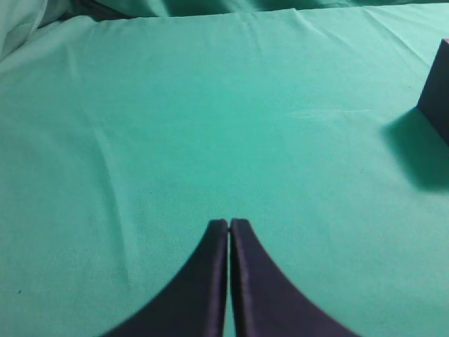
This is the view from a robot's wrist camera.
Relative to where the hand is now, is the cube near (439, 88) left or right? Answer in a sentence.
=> The answer is right.
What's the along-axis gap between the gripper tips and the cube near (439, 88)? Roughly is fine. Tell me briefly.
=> Estimated 10 in.
